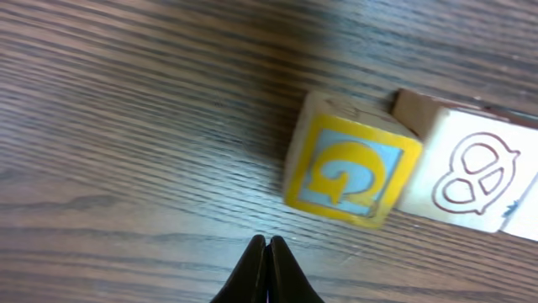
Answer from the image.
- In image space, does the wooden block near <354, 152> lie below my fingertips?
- no
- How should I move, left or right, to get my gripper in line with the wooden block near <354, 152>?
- right
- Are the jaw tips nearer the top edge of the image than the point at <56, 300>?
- yes
